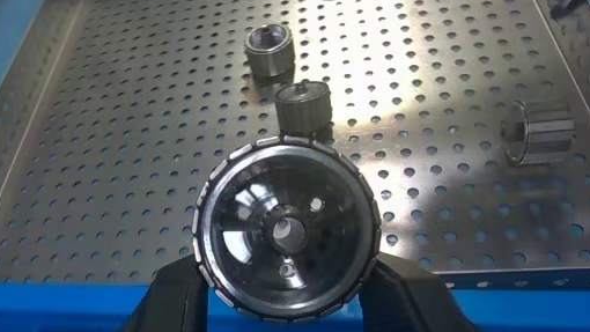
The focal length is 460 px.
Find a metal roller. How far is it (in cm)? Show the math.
Pixel: (538, 128)
Endpoints: (537, 102), (537, 163)
Span in the image = 163 - 102 = 61 px
Real span ~ 3.4 cm
Depth = focal length * real span / span in the image = 460 * 3.4 / 61 = 25.6 cm
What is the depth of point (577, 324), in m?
0.14
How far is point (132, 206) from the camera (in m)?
0.31
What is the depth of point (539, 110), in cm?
24.3
